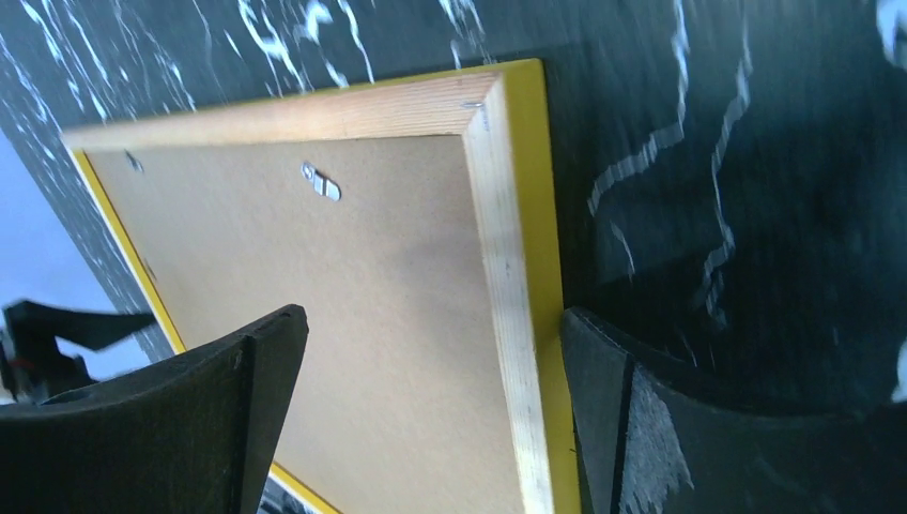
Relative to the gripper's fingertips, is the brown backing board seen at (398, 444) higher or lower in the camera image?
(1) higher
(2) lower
2
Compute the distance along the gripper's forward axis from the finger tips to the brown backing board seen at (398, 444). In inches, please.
0.3 in.
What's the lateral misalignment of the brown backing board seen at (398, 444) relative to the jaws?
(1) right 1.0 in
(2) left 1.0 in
2
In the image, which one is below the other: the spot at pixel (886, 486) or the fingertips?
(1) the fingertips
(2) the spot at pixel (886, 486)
2
